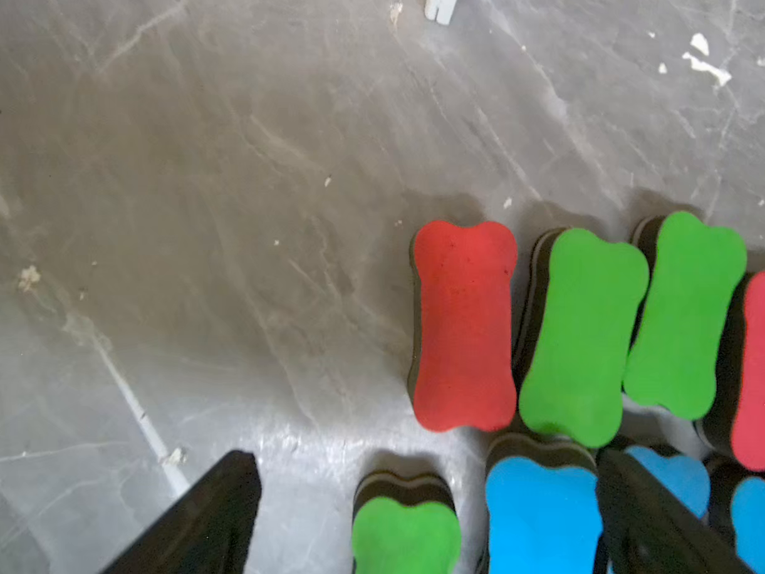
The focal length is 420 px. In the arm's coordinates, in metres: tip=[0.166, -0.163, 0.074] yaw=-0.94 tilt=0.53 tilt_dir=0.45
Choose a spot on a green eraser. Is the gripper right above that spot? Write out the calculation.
Green eraser: pixel (588, 287)
Where the gripper would land: (403, 390)
Offset right in the image ≈ 0.070 m
Offset up in the image ≈ 0.036 m
Image right, in the arm's axes = (cos(yaw), sin(yaw)) = (cos(-0.94), sin(-0.94)) = (0.590, -0.808)
Image up, in the arm's axes = (-sin(yaw), cos(yaw)) = (0.808, 0.590)
Move = offset right × image right + offset up × image up = 0.070 × (0.590, -0.808) + 0.036 × (0.808, 0.590) = (0.070, -0.035) m
Goal = tip + move = (0.166, -0.163) + (0.070, -0.035) = (0.236, -0.198) m
Length of the move = √(0.070² + (-0.035)²) = 0.078 m
Lined up (within 0.02 m)? 0.078 ≥ 0.02, so no
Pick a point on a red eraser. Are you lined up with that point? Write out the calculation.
Red eraser: pixel (462, 381)
Where the gripper would land: (403, 390)
Offset right in the image ≈ 0.021 m
Offset up in the image ≈ 0.005 m
Image right, in the arm's axes = (cos(yaw), sin(yaw)) = (cos(-0.94), sin(-0.94)) = (0.590, -0.808)
Image up, in the arm's axes = (-sin(yaw), cos(yaw)) = (0.808, 0.590)
Move = offset right × image right + offset up × image up = 0.021 × (0.590, -0.808) + 0.005 × (0.808, 0.590) = (0.016, -0.014) m
Goal = tip + move = (0.166, -0.163) + (0.016, -0.014) = (0.182, -0.177) m
Length of the move = √(0.016² + (-0.014)²) = 0.021 m
Lined up (within 0.02 m)? 0.021 ≥ 0.02, so no
